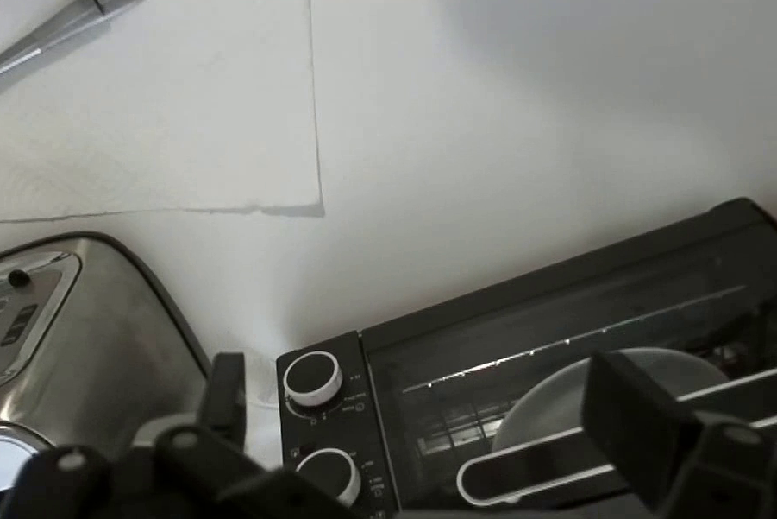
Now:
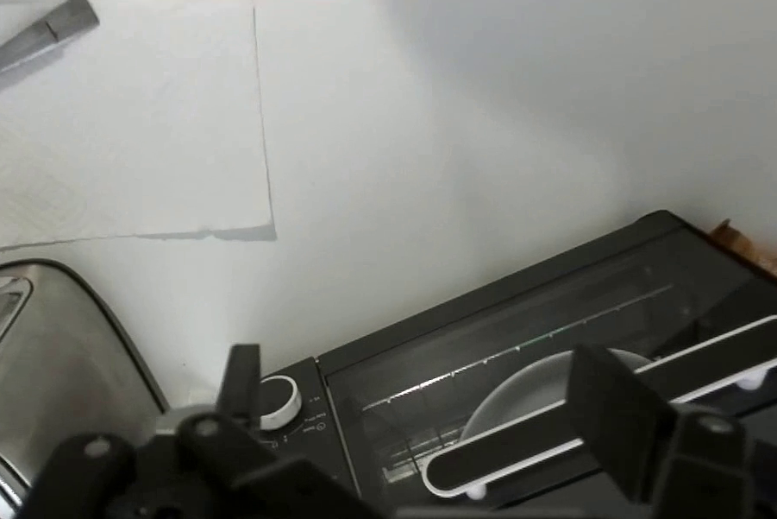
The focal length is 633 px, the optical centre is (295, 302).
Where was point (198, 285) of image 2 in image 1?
[244, 259]
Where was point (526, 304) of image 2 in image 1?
[581, 295]
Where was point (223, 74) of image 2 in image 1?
[273, 47]
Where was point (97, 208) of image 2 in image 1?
[144, 182]
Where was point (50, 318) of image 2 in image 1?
[98, 297]
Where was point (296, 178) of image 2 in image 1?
[346, 155]
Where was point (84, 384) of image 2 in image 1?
[131, 364]
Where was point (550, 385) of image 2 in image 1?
hidden
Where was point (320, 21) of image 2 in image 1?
out of view
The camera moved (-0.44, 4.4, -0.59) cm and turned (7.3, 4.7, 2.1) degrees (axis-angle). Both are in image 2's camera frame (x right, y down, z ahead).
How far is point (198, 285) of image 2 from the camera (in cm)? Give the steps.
Match in image 1: (244, 259)
Lens distortion: small
Without the rotation = (244, 259) rotated by (-7.3, -4.7, -2.1) degrees = (191, 343)
Shift in y = 343 - 285 = 58 px
Pixels from centre = 343 - 302 = 41 px
Depth = (focal length * move down - pixels from centre * move ahead) / shift = (633 * 4.4 - 41 * (-0.59)) / 58 = (2785.2 - (-24.19)) / 58 = 2809.39 / 58 = 48.4 cm
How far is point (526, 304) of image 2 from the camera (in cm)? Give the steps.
Match in image 1: (581, 295)
Lens distortion: small
Without the rotation = (581, 295) rotated by (-7.3, -4.7, -2.1) degrees = (523, 366)
Shift in y = 366 - 304 = 62 px
Pixels from centre = 366 - 302 = 64 px
Depth = (focal length * move down - pixels from centre * move ahead) / shift = (633 * 4.4 - 64 * (-0.59)) / 62 = (2785.2 - (-37.76)) / 62 = 2822.96 / 62 = 45.5 cm
